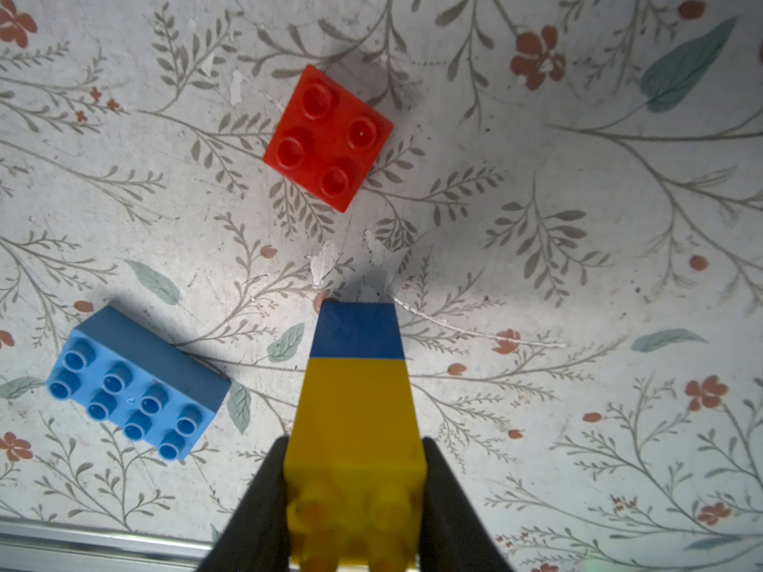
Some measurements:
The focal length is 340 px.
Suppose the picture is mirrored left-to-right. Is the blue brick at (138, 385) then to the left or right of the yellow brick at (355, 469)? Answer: right
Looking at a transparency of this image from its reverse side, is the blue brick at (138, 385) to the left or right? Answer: right
